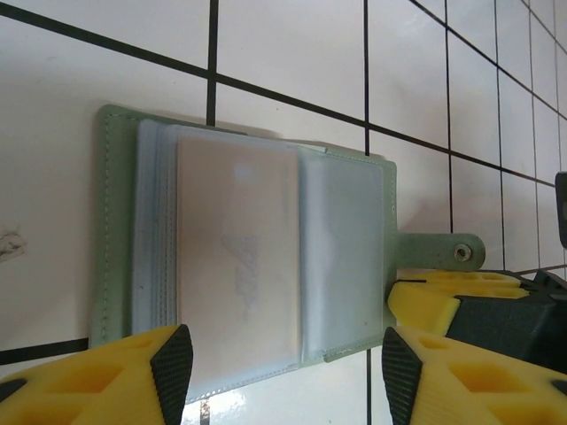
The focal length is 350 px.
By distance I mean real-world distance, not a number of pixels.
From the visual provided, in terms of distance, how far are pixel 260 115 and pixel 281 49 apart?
0.037 meters

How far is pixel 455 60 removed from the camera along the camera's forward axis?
0.913 ft

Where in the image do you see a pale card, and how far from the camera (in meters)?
(235, 257), 0.134 meters

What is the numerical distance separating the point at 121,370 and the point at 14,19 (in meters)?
0.106

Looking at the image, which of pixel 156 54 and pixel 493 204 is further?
pixel 493 204

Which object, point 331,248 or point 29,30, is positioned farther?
point 331,248

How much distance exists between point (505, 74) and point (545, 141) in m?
0.130

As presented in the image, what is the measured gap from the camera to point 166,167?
0.395 ft

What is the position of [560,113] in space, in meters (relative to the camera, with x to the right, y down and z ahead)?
(0.370, -0.134, 0.460)

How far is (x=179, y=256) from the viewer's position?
4.76 inches

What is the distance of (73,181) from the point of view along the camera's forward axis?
11.0cm

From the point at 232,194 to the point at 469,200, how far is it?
227 millimetres

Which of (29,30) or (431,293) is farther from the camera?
(431,293)

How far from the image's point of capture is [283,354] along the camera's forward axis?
0.147m

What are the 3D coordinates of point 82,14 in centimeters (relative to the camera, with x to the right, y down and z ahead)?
(-6.5, -6.6, 11.4)

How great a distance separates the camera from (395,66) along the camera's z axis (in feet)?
0.738

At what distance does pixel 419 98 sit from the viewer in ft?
0.791

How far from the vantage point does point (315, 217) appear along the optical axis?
0.534ft
